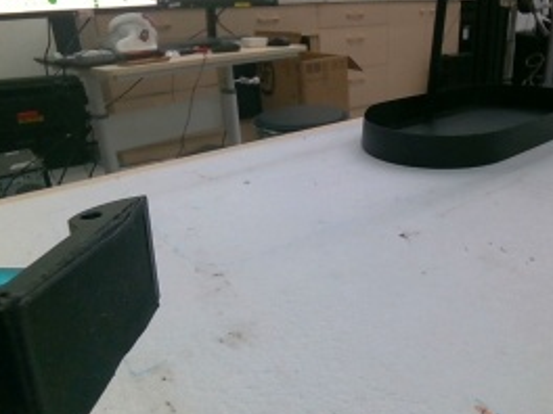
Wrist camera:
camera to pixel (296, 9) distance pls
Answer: 2551 mm
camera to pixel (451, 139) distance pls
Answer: 369 mm
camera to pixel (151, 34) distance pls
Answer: 1761 mm
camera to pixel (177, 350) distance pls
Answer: 205 mm
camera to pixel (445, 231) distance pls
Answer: 280 mm
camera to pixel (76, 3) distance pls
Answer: 1536 mm
